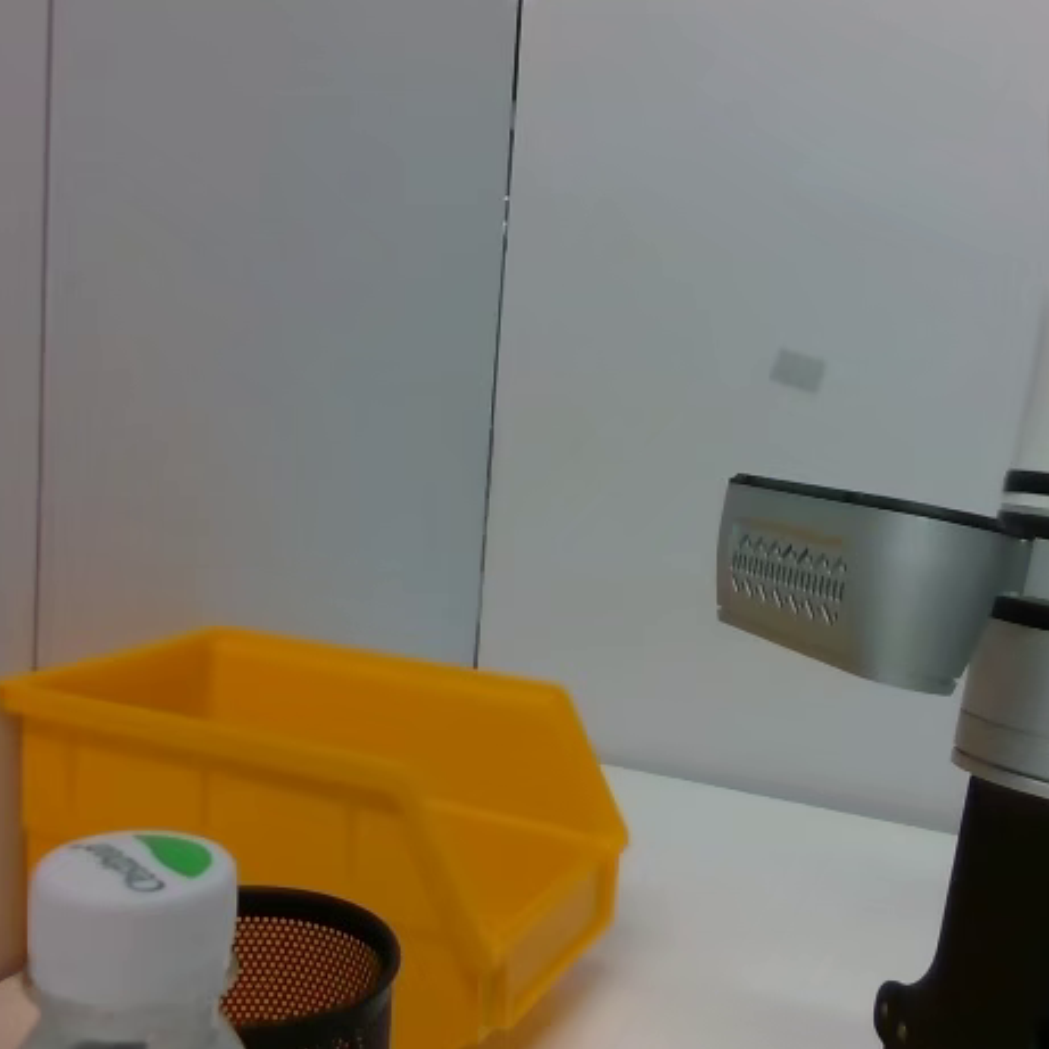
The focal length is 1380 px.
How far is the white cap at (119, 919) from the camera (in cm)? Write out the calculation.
Physical size ≈ 3.0 cm
Edges: (30, 919), (233, 919)
Apparent size = 233 − 30 = 203 px
Distance from the camera = focal length × physical size ÷ apparent size = 1380 × 3.0 ÷ 203 = 20.4 cm
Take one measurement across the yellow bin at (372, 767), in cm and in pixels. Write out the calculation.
Physical size ≈ 23.7 cm
Edges: (24, 796), (614, 896)
Apparent size = √((614 − 24)² + (896 − 796)²) = 598 px
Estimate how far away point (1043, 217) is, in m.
0.779
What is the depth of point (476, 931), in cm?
46.7
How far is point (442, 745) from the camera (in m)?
0.606
